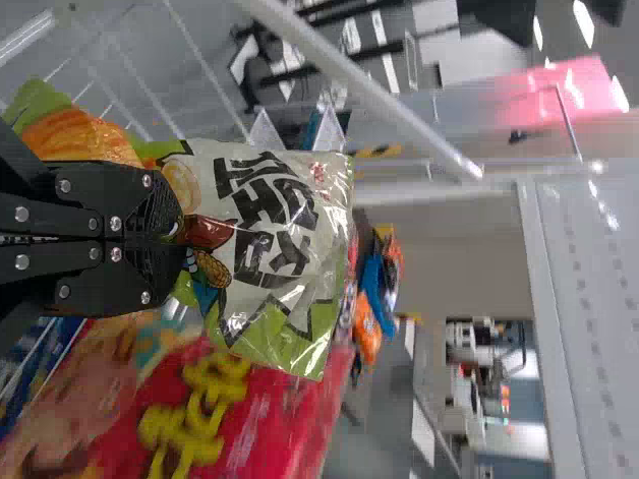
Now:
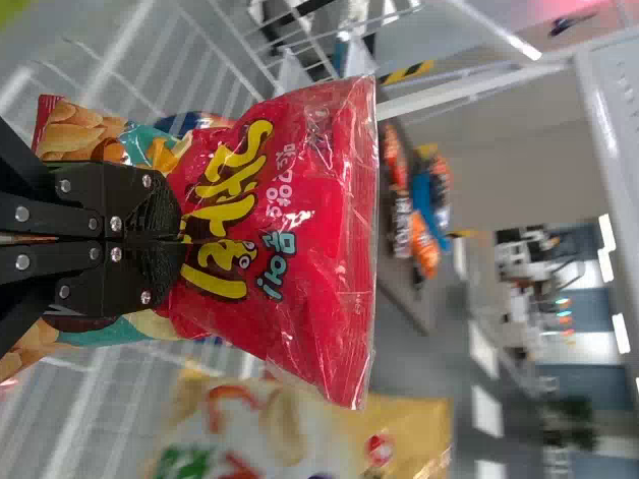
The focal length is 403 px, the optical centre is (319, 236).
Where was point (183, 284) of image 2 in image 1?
moved
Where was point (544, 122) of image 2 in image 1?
[497, 221]
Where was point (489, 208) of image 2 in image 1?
[439, 296]
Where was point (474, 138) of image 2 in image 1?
[430, 226]
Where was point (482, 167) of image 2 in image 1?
[436, 254]
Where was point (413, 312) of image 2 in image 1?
[347, 402]
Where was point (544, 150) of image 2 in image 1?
[496, 247]
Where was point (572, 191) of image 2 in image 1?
[518, 291]
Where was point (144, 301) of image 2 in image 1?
on the gripper
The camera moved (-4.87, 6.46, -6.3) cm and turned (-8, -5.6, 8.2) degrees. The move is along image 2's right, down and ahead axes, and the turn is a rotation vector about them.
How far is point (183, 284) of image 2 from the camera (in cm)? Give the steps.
In image 1: it moved, so can't triangulate
Depth by eye ~ 14.3 cm
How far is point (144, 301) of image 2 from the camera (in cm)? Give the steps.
In image 1: it moves with the camera, so can't triangulate
Depth by eye ~ 13.2 cm
